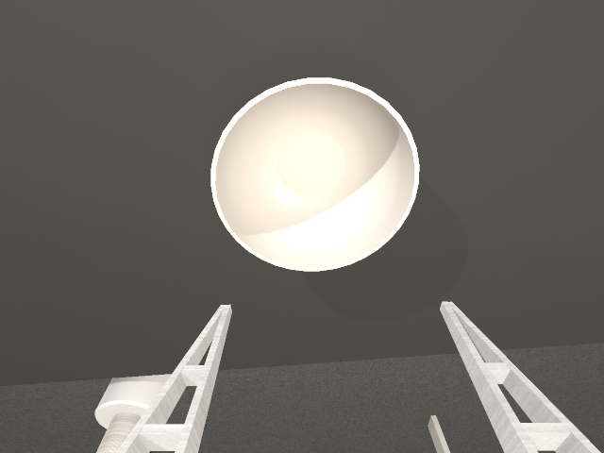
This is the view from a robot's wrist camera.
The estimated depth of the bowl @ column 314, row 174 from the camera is 253 millimeters.
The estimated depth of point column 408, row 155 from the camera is 202 millimeters.
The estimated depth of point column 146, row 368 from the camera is 389 millimeters.
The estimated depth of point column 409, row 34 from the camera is 206 millimeters.
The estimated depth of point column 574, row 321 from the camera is 367 millimeters.
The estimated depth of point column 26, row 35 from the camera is 200 millimeters.
